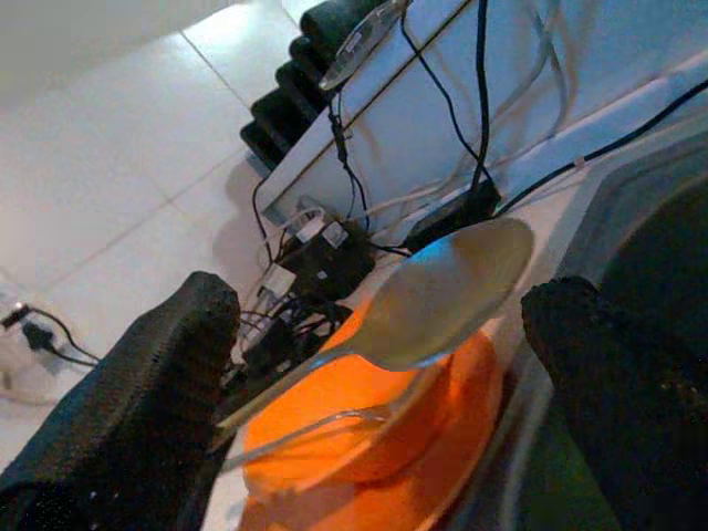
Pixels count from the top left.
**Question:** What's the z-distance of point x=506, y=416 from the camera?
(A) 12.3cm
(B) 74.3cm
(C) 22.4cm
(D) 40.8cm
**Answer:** C

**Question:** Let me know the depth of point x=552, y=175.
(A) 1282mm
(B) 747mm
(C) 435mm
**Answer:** C

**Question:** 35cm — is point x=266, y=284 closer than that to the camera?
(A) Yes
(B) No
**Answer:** B

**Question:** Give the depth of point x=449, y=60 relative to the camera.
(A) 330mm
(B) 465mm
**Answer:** B

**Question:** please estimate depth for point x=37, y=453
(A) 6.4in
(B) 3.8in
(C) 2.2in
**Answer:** C

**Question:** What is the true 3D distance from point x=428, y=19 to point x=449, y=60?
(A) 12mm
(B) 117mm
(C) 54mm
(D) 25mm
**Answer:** C

